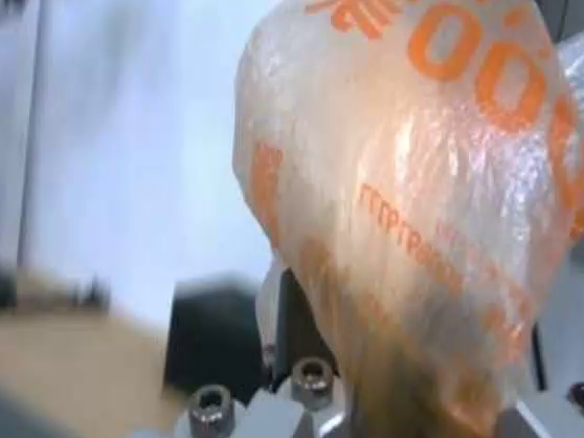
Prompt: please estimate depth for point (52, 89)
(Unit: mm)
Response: 869 millimetres

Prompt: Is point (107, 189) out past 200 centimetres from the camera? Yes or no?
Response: no

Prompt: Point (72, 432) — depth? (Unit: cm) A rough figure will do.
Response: 47 centimetres

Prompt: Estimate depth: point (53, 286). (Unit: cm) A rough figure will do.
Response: 80 centimetres

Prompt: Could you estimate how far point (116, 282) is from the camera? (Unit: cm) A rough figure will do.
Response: 82 centimetres

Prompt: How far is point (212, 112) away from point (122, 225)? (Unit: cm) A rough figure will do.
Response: 21 centimetres

